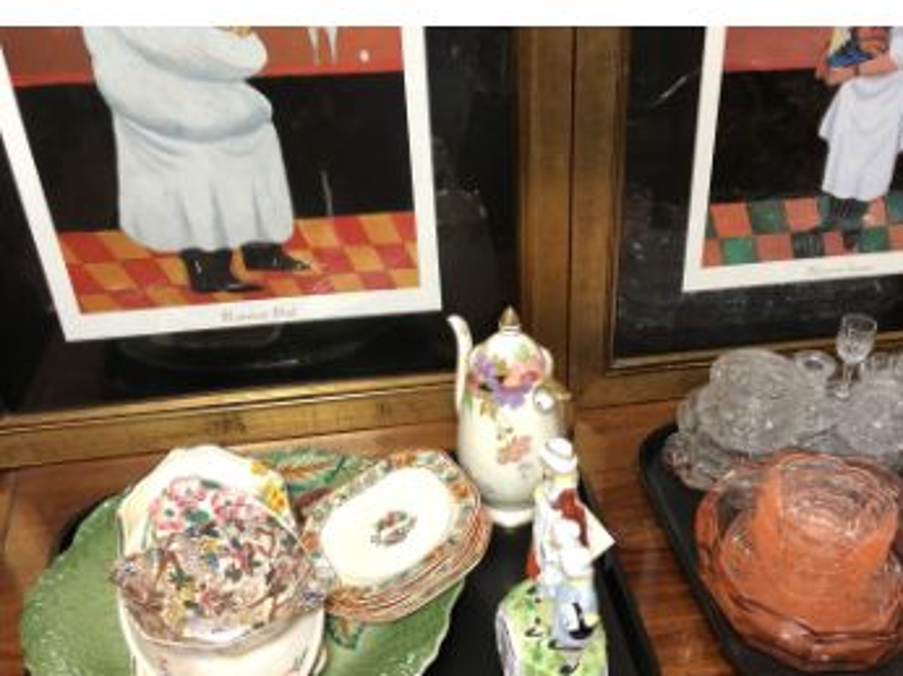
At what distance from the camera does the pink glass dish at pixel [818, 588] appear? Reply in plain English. About 126 centimeters.
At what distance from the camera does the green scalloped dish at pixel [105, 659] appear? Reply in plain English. About 120 centimeters.
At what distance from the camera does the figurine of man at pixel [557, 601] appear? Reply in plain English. About 116 centimeters.
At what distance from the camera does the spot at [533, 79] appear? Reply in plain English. About 127 centimeters.
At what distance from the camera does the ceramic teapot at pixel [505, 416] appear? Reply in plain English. About 130 centimeters.
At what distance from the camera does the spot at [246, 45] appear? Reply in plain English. About 122 centimeters.
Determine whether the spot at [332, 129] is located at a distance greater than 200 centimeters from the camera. No
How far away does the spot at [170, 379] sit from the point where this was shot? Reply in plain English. Depth: 138 centimeters.
